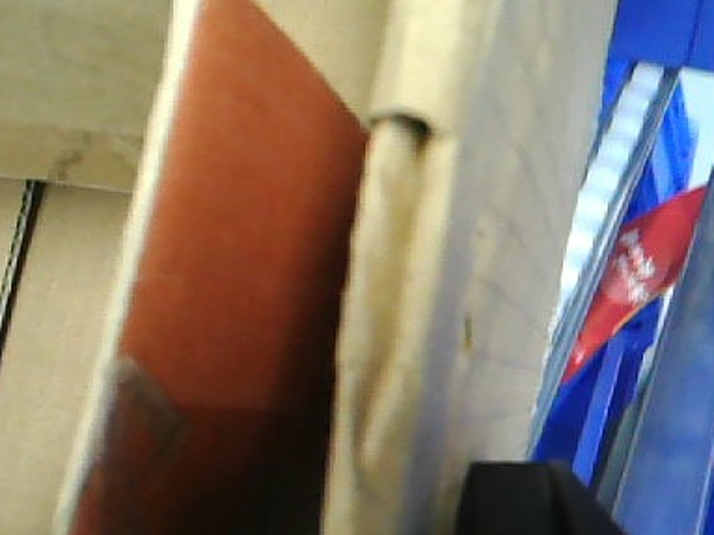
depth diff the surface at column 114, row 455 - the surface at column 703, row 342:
-35.7 centimeters
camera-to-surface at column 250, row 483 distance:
11.2 centimeters
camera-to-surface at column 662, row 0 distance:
64.4 centimeters
